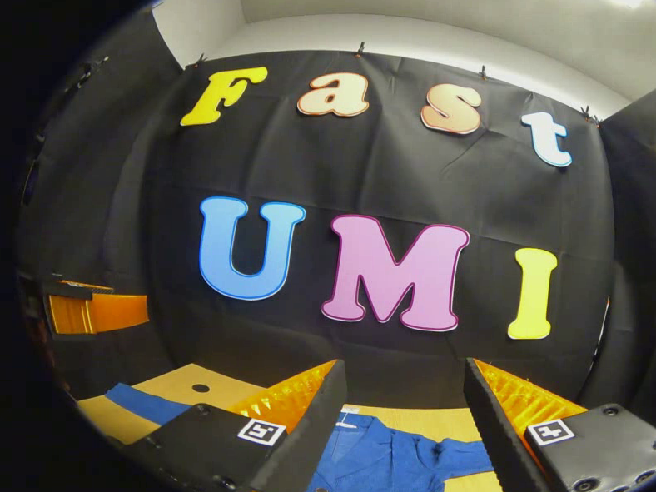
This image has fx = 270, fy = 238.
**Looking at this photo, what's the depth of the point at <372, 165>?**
0.690 meters

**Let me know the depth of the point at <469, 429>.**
0.456 meters

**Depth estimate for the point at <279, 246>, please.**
0.696 meters

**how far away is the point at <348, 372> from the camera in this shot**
0.645 meters

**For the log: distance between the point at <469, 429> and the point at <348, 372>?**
0.376 meters

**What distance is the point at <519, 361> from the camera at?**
0.540 meters

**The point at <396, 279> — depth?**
0.629 meters

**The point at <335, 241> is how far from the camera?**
0.676 meters

